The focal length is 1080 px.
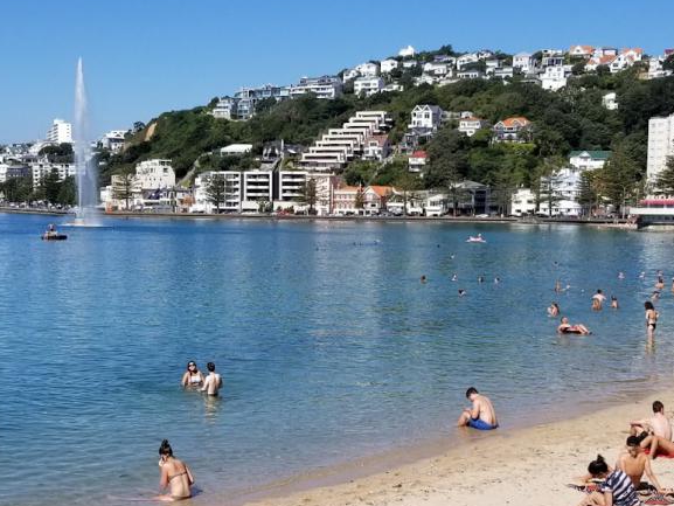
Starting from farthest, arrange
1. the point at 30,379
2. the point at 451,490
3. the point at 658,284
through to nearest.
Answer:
the point at 658,284
the point at 30,379
the point at 451,490

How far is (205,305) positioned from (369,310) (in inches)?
286

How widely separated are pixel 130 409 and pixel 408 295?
30396 millimetres

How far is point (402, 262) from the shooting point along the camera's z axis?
3060 inches

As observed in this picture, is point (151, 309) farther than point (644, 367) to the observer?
Yes

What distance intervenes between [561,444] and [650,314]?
16.1 meters

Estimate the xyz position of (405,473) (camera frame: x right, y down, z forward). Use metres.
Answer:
(1.06, 3.40, 16.42)

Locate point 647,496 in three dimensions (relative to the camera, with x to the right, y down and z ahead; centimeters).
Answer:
(378, 296, 1300)

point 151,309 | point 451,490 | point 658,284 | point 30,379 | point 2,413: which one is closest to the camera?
point 451,490

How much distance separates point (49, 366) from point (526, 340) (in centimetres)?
1466

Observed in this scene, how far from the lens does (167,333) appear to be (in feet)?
118

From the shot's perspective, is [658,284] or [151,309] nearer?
[151,309]

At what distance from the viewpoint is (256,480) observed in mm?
16468

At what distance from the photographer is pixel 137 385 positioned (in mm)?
25367

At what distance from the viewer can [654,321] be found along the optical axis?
111 ft

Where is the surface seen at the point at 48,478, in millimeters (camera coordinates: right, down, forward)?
(-4442, 3470, 16343)

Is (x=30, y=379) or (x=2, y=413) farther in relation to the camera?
(x=30, y=379)

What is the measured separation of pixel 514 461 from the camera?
16.6 meters

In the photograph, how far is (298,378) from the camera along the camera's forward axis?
26713 millimetres

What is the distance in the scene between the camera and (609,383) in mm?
25687

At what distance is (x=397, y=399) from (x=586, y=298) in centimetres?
2698

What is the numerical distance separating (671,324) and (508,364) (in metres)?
12.0

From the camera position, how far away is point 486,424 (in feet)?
65.8
